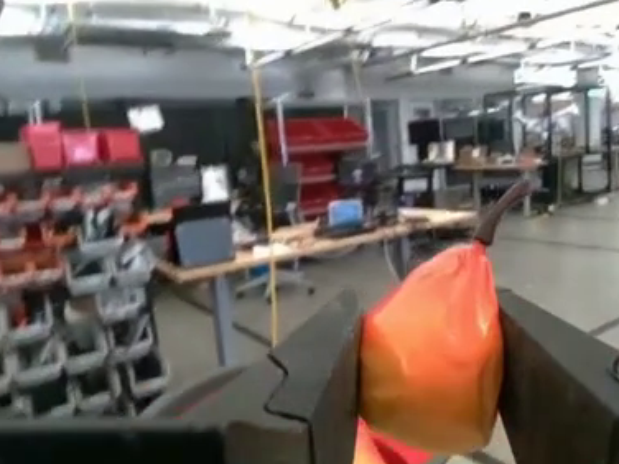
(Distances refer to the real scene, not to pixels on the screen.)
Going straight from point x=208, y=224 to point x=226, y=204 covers 0.1 m.
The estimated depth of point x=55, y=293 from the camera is 2.2 m.
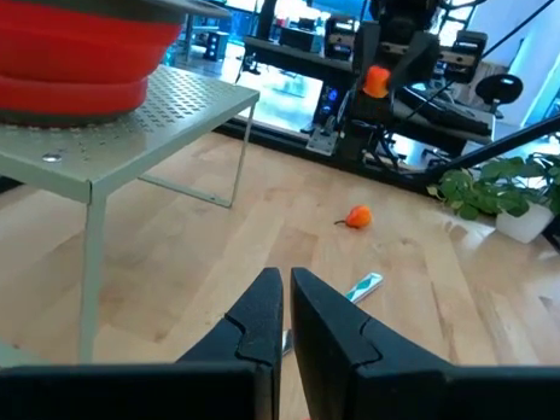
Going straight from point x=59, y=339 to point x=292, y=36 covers 1.2 m.
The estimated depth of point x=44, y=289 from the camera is 0.3 m.
